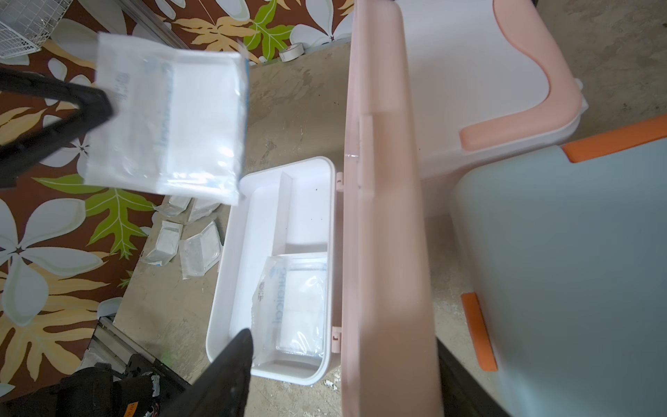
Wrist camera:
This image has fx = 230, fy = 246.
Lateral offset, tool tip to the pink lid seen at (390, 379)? right: 1.5 centimetres
